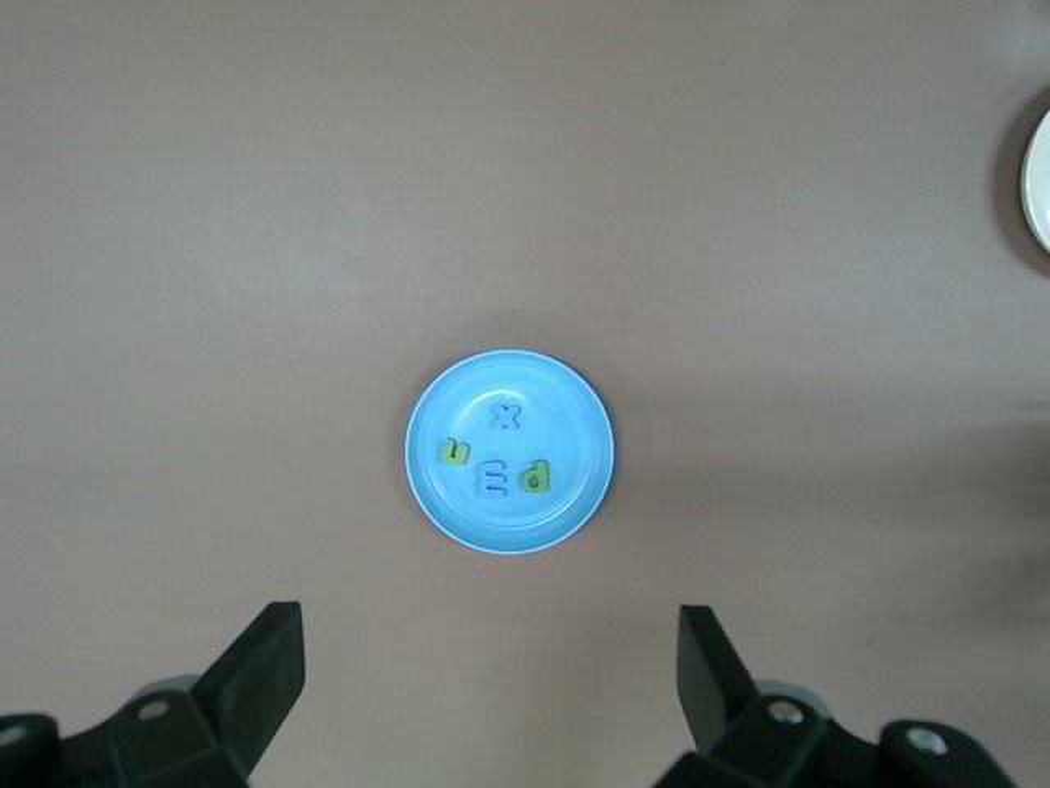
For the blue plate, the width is 19.9 centimetres.
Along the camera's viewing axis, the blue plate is 62.9 centimetres out.
